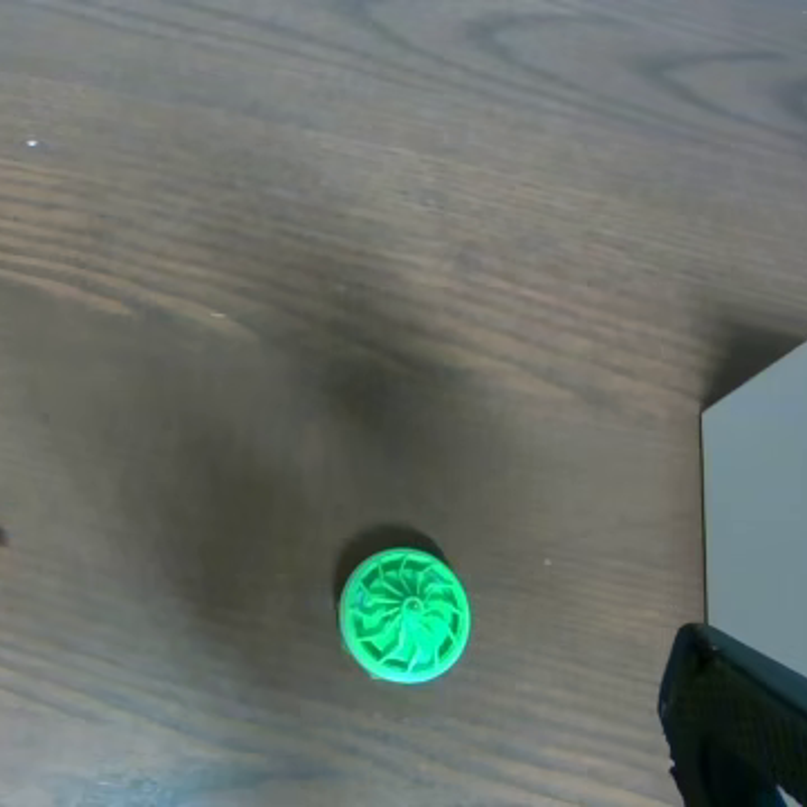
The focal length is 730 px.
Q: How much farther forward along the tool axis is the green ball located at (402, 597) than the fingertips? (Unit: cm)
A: 15.4cm
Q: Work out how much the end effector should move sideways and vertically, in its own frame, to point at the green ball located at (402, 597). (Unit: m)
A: 0.038m right, 0.122m down
